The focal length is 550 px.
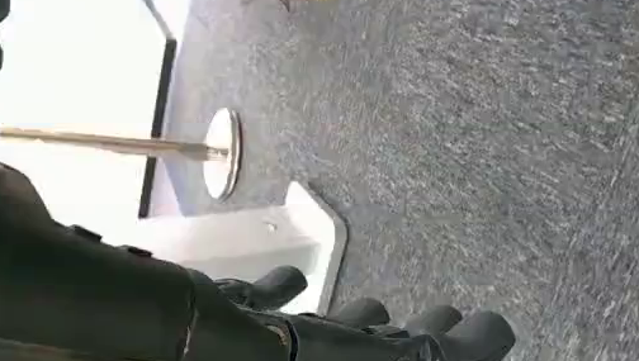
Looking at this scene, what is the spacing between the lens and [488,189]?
2.198 ft

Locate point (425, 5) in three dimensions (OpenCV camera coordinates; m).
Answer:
(0.158, -0.261, 0.800)

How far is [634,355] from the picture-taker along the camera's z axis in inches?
19.36

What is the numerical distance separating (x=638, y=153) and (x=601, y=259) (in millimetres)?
111

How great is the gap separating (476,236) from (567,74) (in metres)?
0.230

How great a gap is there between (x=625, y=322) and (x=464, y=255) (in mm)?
230

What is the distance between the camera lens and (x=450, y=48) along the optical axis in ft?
2.450

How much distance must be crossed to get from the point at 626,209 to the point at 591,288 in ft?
0.294

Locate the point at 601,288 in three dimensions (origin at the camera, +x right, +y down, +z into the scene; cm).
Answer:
(28.2, 10.8, 52.5)

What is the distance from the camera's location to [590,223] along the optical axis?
0.542 metres

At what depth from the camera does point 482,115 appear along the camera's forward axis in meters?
0.685

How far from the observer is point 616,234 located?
514mm

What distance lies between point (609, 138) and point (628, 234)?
0.321 ft

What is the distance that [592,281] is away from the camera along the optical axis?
0.535 meters

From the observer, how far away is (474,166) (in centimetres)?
69.3

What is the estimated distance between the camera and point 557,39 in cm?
58.7

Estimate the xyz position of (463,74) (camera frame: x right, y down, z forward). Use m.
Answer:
(0.194, -0.143, 0.720)

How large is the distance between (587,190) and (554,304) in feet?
0.425
